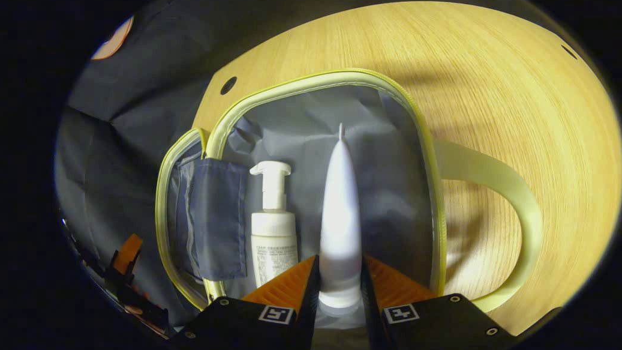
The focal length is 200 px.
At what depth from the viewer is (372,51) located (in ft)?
0.692

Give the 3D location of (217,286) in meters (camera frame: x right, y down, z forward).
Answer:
(-0.122, 0.153, 0.181)

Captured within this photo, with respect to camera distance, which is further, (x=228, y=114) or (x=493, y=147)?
(x=228, y=114)

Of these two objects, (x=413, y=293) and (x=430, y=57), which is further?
(x=430, y=57)

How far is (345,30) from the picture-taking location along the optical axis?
243mm

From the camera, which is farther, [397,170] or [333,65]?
[333,65]

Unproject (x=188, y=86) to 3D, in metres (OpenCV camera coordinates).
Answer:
(-0.363, -0.279, 0.413)

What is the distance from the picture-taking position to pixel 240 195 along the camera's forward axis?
0.231 metres

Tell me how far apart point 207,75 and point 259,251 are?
1.795ft

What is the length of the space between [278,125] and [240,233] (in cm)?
15.7

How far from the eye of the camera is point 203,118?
0.416 m

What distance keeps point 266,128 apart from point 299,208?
0.395 ft

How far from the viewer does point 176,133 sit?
17.23 inches

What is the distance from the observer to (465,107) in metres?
0.144

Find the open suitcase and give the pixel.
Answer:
[334,76]

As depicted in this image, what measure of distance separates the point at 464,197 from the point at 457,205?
11 mm

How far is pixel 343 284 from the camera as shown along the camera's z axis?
0.347 feet

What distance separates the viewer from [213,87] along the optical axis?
1.427ft
